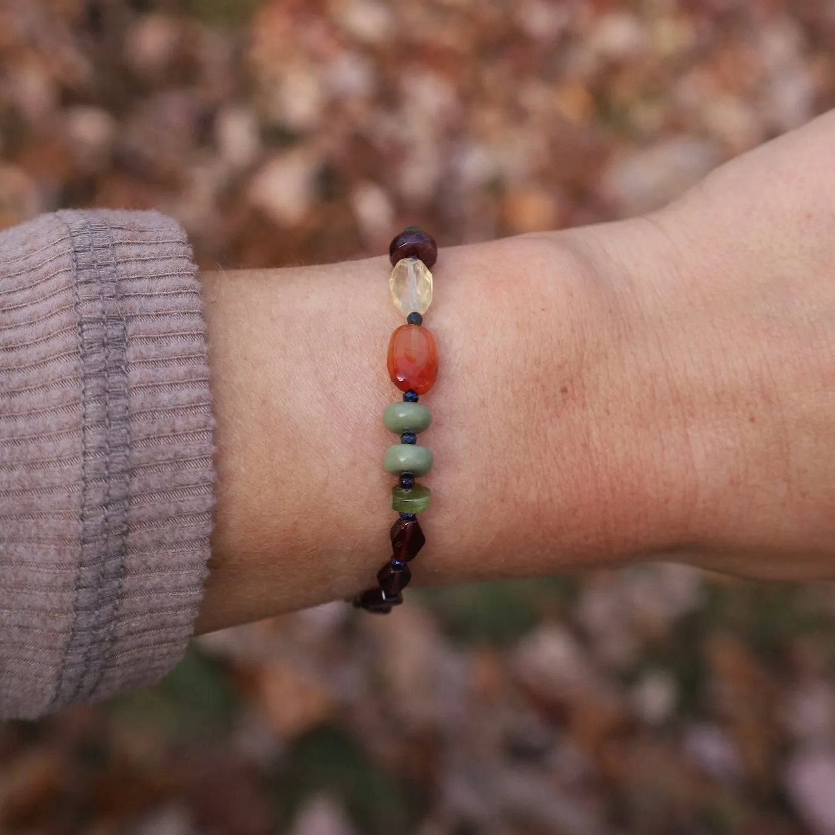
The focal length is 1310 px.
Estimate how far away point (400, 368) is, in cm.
20.2
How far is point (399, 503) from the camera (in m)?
0.20
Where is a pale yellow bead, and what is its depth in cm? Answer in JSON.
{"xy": [411, 286], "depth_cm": 20.9}
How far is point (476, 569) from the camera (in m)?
0.22
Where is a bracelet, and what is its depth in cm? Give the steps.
Pixel: (407, 413)
Endpoints: (384, 614), (417, 229)
Size in pixels = √((417 - 384)² + (614 - 229)²) = 386 px
Physical size ≈ 6.0 cm
Depth = focal length · physical size / size in pixels = 1310 · 6.0 / 386 = 20.4 cm
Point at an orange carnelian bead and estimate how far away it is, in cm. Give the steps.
Pixel: (413, 358)
Endpoints: (410, 325), (418, 393)
Size in pixels = √((418 - 410)² + (393 - 325)²) = 68 px
Physical size ≈ 1.1 cm
Depth = focal length · physical size / size in pixels = 1310 · 1.1 / 68 = 21.2 cm
